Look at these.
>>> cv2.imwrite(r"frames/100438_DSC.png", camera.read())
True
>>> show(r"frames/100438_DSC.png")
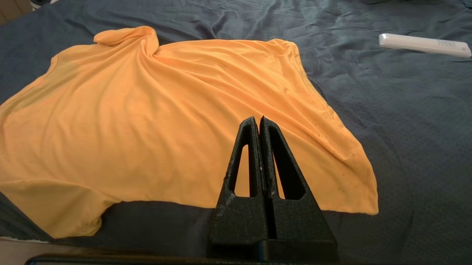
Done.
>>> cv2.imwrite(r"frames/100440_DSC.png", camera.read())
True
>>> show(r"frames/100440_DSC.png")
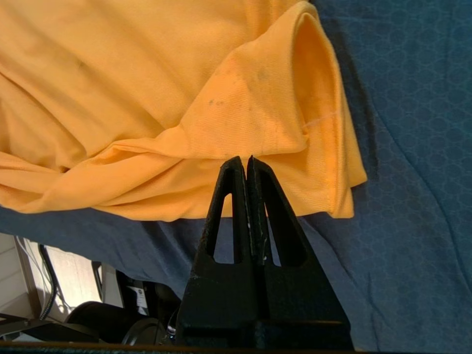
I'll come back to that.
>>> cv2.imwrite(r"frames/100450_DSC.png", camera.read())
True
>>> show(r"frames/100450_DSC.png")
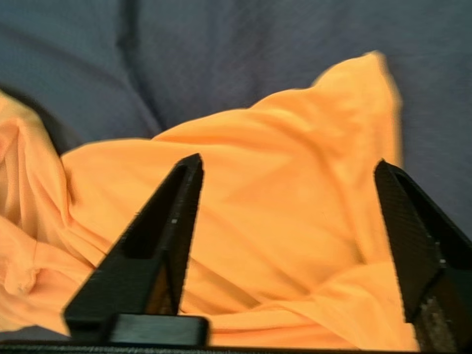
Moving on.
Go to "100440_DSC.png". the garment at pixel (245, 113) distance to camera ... 15.6 centimeters
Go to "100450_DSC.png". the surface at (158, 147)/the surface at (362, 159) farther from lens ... The surface at (158, 147)
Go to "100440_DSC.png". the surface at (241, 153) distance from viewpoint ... 16.0 centimeters
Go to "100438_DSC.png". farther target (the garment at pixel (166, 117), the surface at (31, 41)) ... The surface at (31, 41)
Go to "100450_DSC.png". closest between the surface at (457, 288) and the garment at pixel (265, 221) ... The surface at (457, 288)
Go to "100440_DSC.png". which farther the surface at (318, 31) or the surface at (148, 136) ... The surface at (148, 136)
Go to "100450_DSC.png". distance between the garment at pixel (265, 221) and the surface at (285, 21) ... 13.8 centimeters
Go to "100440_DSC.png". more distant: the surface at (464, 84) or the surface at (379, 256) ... The surface at (379, 256)
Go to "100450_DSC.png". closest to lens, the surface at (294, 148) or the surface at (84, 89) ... The surface at (294, 148)
